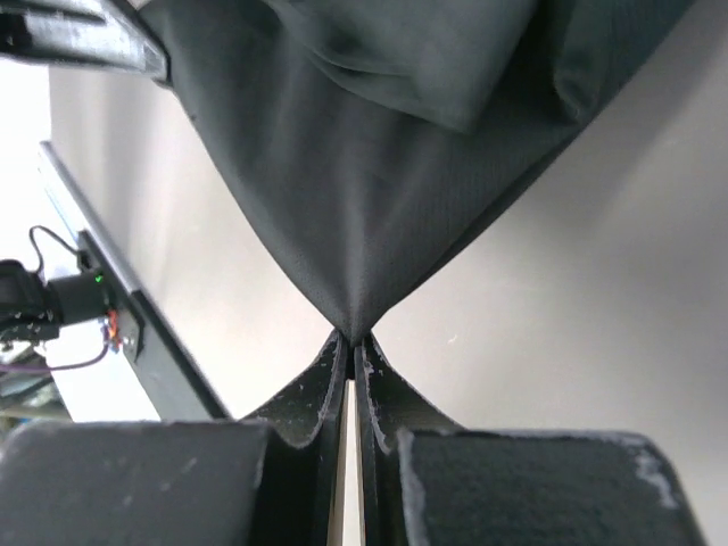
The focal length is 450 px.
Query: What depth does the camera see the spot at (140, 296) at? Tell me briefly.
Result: The camera sees the spot at (140, 296) at a depth of 52.5 cm.
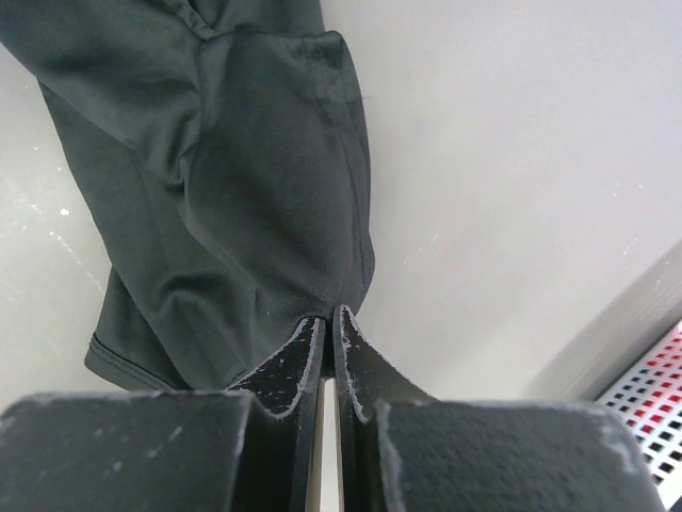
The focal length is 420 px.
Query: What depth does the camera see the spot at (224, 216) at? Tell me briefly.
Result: The camera sees the spot at (224, 216) at a depth of 20.6 cm.
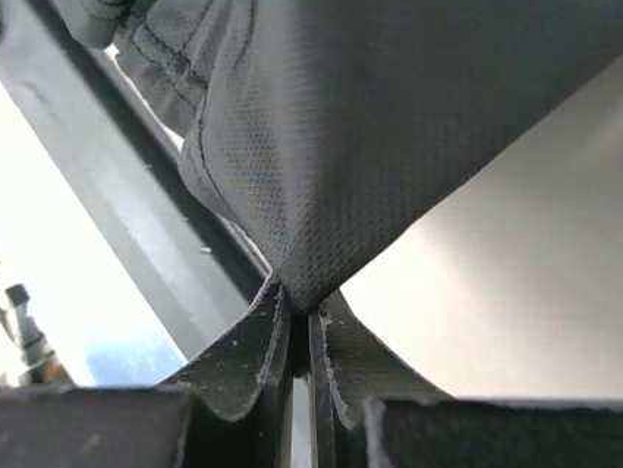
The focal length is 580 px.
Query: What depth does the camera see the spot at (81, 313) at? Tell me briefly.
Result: The camera sees the spot at (81, 313) at a depth of 57.6 cm.
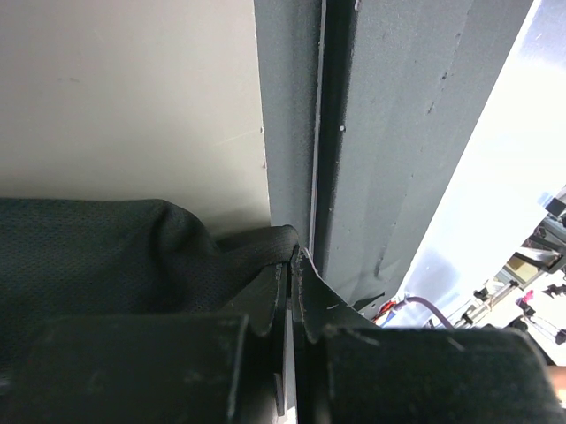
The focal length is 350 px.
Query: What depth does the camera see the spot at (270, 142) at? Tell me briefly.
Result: The camera sees the spot at (270, 142) at a depth of 14.7 cm.
